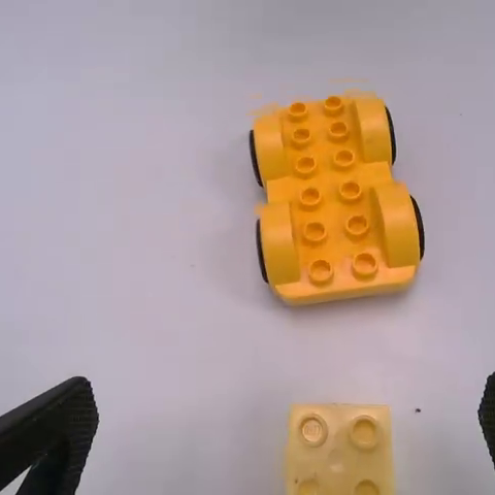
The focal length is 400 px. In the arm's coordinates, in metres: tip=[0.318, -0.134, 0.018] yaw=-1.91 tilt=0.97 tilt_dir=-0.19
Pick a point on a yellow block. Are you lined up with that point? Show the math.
Yellow block: at (338, 442)
Where the gripper would land if lowered straight down: (313, 414)
Error right in the picture ≈ 0.007 m
Error up in the picture ≈ -0.008 m
Picture right, in the arm's axes = (cos(yaw), sin(yaw)) = (cos(-1.91), sin(-1.91)) = (-0.333, -0.943)
Picture up, in the arm's axes = (-sin(yaw), cos(yaw)) = (0.943, -0.333)
Move = error right × picture right + error up × picture up = 0.007 × (-0.333, -0.943) + (-0.008) × (0.943, -0.333) = (-0.010, -0.004) m
Goal = tip + move = (0.318, -0.134) + (-0.010, -0.004) = (0.308, -0.138) m
Distance to move = √((-0.010)² + (-0.004)²) = 0.011 m
Lined up (within 0.02 m)? 0.011 < 0.02, so yes
